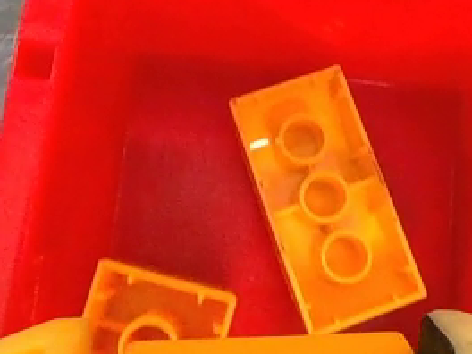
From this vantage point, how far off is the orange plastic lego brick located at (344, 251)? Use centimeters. 18 centimetres.
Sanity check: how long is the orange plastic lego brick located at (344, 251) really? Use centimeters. 6 centimetres.
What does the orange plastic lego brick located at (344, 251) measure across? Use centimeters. 3 centimetres.
